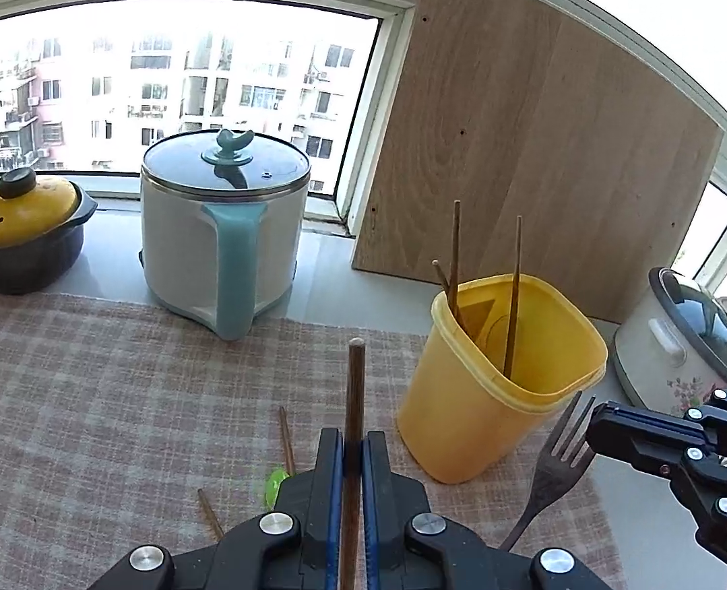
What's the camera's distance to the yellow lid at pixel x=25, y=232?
0.322 metres
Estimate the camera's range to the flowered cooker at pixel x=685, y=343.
0.382 metres
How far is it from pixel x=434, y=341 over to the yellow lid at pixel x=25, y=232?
0.413 metres
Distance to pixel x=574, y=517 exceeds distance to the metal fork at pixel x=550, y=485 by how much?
0.157 metres
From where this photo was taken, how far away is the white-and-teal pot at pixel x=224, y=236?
0.306 metres
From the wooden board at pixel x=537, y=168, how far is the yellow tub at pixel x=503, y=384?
0.368 metres
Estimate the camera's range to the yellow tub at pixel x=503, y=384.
0.239 metres
